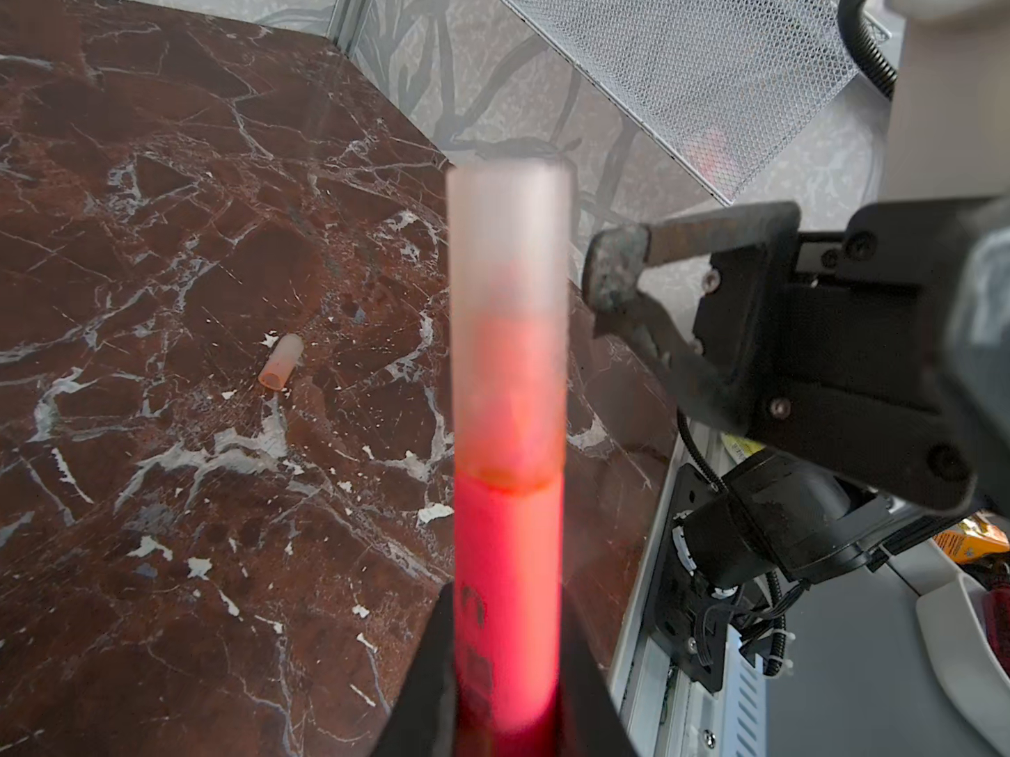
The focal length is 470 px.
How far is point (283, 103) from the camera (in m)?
0.518
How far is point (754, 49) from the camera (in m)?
0.496
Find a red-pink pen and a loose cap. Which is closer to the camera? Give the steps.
Red-pink pen: pixel (507, 542), depth ≈ 5.7 cm
Loose cap: pixel (281, 370), depth ≈ 30.3 cm
Compare the depths: 5.7 < 30.3
Answer: red-pink pen
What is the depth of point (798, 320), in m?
0.142
